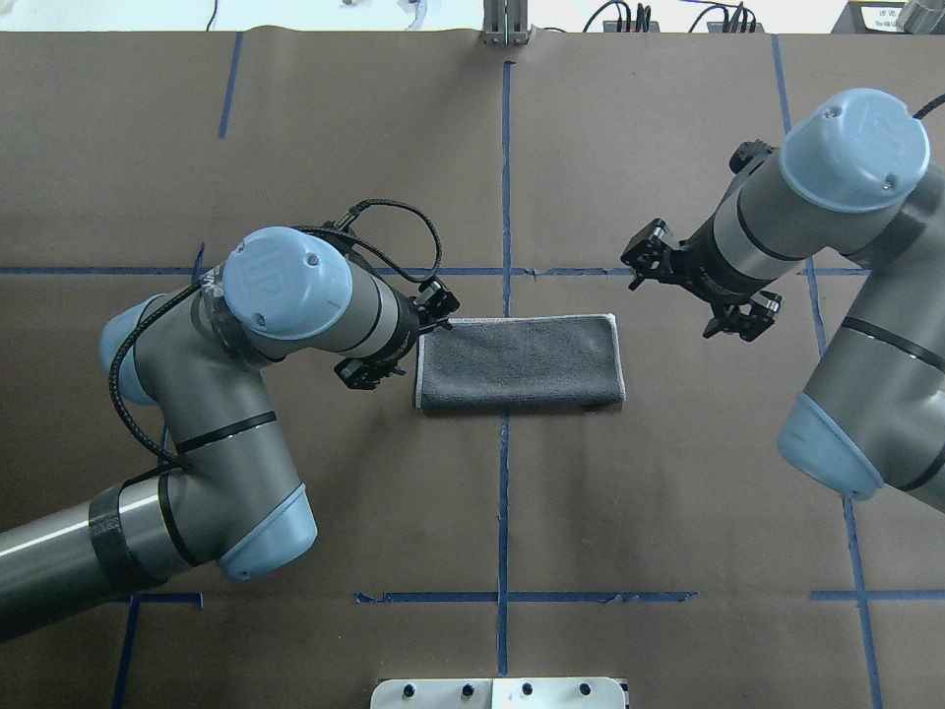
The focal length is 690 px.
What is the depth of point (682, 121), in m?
0.986
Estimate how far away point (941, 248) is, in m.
0.441
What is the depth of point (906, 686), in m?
0.732
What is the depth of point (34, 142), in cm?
96.1
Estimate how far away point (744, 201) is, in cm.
50.6
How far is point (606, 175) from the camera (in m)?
0.949
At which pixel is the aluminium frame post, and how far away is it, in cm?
(505, 22), 99.2 cm
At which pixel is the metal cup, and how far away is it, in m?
(917, 17), 1.077 m
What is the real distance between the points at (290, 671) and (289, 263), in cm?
48.7
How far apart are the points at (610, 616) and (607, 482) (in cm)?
14.6
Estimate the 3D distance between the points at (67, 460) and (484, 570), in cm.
50.2
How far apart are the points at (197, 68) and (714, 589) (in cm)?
100.5
